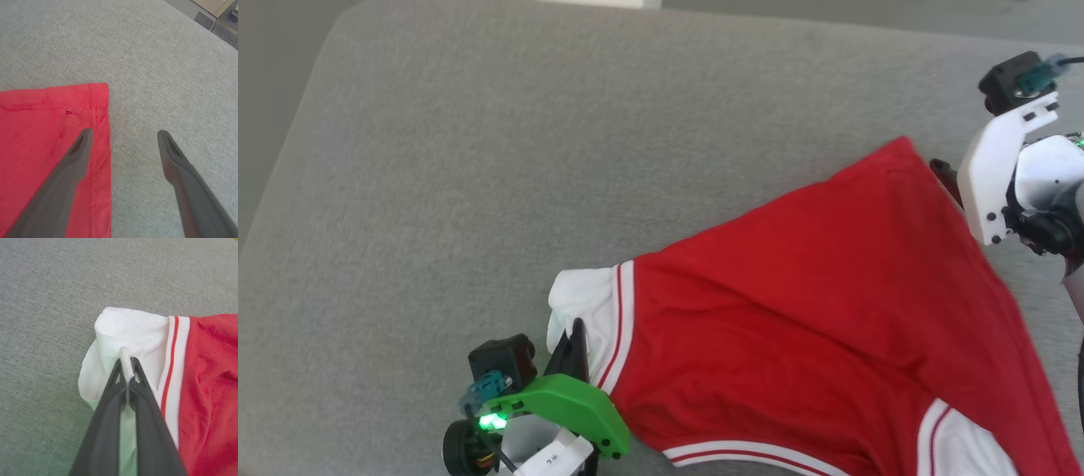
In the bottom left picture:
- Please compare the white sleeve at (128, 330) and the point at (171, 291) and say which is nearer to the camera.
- The white sleeve at (128, 330)
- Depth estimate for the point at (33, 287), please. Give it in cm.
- 13.6 centimeters
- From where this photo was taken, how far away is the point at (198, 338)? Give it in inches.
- 5.6 inches
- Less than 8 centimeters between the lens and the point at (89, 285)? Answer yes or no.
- No
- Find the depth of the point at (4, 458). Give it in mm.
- 98 millimeters
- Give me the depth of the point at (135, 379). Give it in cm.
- 8.2 centimeters
